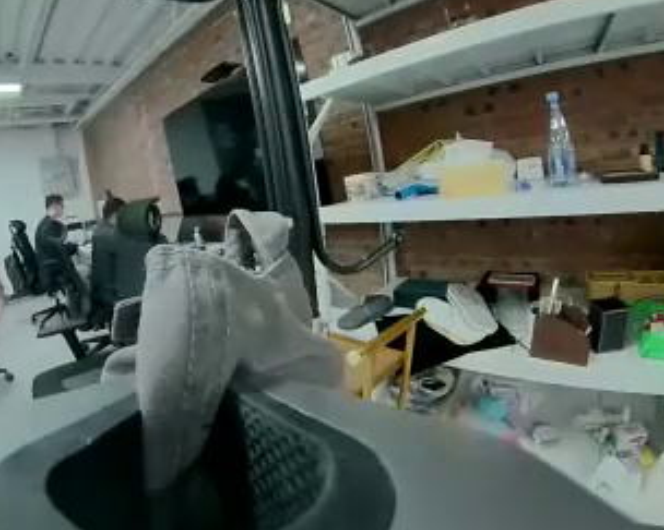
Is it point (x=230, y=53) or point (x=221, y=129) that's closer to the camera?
Point (x=221, y=129)
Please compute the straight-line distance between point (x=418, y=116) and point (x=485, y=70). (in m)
0.40 meters
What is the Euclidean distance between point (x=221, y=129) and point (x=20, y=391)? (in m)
2.12 meters
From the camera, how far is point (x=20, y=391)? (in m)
1.46 meters
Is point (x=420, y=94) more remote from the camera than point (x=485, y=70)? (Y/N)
Y
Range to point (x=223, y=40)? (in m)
1.89 meters
